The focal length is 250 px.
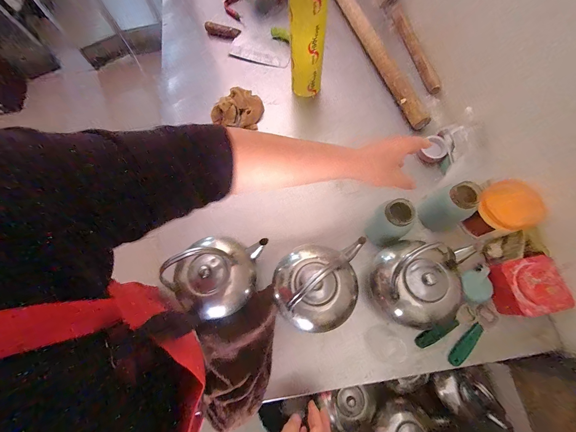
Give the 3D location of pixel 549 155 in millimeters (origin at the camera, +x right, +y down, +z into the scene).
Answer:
(525, -122, 495)

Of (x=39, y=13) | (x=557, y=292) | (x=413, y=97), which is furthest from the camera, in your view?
(x=39, y=13)

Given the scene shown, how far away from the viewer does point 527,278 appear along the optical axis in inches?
17.78

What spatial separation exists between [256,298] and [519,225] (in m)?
0.515

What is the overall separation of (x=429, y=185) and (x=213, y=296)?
523mm

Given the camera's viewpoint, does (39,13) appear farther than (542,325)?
Yes

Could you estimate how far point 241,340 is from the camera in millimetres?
455

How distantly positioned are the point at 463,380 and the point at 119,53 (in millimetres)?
2239

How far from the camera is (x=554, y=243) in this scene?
486 millimetres

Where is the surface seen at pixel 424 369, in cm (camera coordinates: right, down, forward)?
(25.6, 28.8, 46.3)

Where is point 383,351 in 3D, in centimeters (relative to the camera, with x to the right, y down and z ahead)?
(18.4, 26.1, 47.7)

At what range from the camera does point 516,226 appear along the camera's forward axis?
46.5 centimetres

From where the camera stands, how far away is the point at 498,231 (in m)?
0.481

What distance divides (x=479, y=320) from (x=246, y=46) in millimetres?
918

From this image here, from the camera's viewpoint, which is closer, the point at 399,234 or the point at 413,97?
the point at 399,234

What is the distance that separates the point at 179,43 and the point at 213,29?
11.7cm

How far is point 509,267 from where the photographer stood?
474 mm

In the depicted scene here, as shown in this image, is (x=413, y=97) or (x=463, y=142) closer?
(x=463, y=142)

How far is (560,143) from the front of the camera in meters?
0.486

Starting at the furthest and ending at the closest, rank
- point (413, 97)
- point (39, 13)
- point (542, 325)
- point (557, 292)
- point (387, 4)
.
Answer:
1. point (39, 13)
2. point (387, 4)
3. point (413, 97)
4. point (542, 325)
5. point (557, 292)

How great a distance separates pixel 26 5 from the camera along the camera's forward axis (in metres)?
1.405

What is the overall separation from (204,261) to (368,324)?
0.350m

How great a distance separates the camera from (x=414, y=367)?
1.523ft
